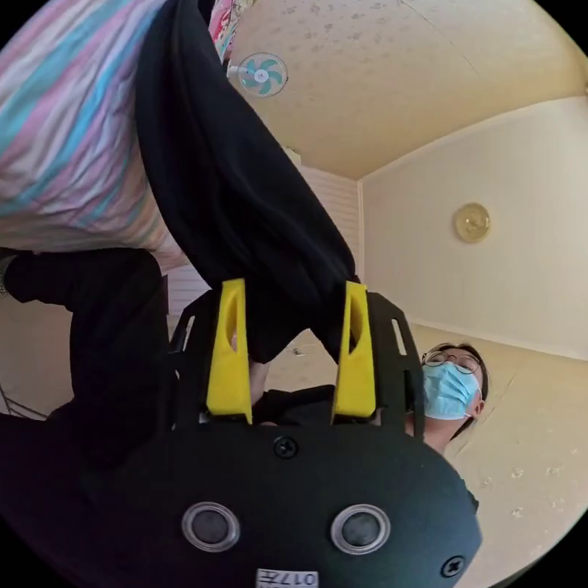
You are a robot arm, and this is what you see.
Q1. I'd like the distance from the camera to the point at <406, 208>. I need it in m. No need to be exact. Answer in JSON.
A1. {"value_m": 2.2}

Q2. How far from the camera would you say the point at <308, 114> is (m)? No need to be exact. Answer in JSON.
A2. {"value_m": 1.6}

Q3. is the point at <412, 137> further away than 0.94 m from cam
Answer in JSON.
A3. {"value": true}

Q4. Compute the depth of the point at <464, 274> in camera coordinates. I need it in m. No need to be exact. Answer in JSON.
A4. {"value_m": 1.7}

